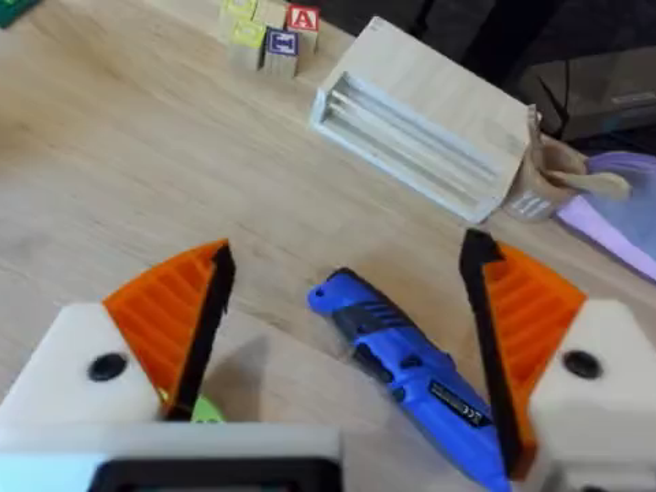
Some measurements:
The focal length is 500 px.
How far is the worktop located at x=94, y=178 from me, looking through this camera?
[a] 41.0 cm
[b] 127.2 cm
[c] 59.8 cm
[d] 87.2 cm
a
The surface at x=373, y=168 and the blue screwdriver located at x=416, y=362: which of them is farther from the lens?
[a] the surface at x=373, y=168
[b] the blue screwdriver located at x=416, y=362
a
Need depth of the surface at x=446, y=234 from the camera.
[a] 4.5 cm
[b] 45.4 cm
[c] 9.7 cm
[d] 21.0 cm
b
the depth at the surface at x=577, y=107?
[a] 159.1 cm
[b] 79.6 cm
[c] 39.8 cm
a
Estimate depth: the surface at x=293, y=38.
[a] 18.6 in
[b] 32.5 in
a
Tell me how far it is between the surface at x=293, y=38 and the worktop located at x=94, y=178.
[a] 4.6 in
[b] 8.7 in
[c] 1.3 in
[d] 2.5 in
b
